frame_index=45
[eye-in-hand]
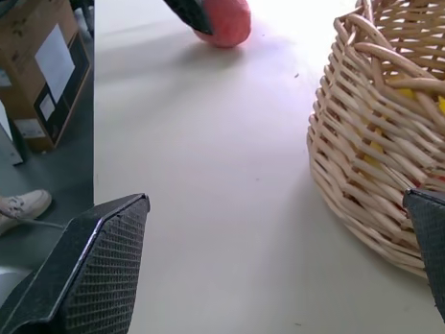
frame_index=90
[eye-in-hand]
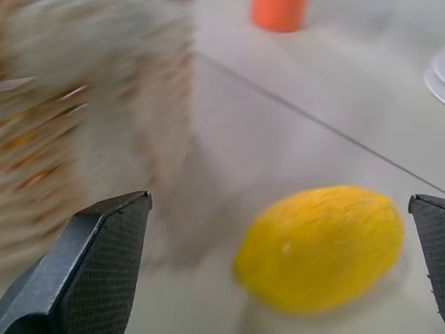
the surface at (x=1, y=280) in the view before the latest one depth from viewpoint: 368 millimeters
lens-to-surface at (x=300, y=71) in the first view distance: 362 millimeters
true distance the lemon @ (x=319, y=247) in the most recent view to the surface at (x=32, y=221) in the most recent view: 102 millimeters
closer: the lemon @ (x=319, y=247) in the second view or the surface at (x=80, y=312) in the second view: the surface at (x=80, y=312) in the second view
